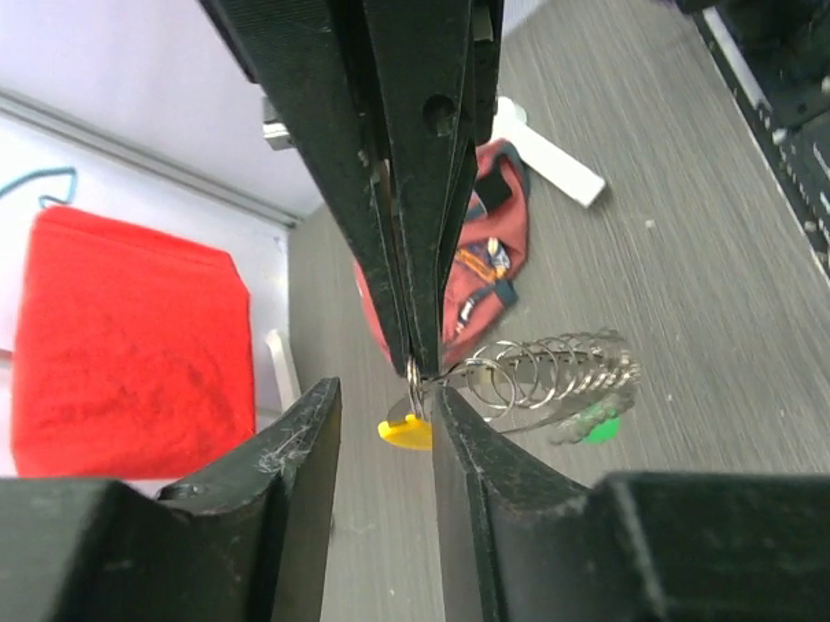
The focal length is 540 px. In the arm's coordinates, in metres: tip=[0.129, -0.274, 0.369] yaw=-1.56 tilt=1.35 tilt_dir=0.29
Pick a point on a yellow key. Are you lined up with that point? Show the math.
Yellow key: at (416, 433)
Where the gripper would land if lowered vertically: (781, 471)
Error right in the picture: about -0.028 m
Error up in the picture: about -0.004 m
Picture right, in the arm's axes = (cos(yaw), sin(yaw)) = (cos(-1.56), sin(-1.56)) = (0.011, -1.000)
Picture up, in the arm's axes = (-sin(yaw), cos(yaw)) = (1.000, 0.011)
Move = error right * picture right + error up * picture up = -0.028 * (0.011, -1.000) + (-0.004) * (1.000, 0.011) = (-0.004, 0.028) m
New position = tip + move = (0.129, -0.274) + (-0.004, 0.028) = (0.125, -0.246) m
Length of the move = sqrt((-0.004)^2 + 0.028^2) = 0.028 m
Lined up (within 0.02 m)? 0.028 >= 0.02, so no
